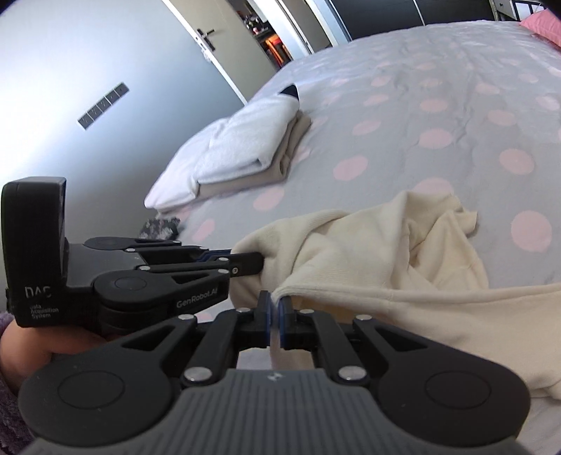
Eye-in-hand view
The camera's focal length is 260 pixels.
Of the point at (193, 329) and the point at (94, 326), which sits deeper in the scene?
The point at (94, 326).
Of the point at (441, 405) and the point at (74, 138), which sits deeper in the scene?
The point at (74, 138).
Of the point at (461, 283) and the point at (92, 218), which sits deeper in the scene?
The point at (92, 218).
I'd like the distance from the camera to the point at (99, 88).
124.8cm.
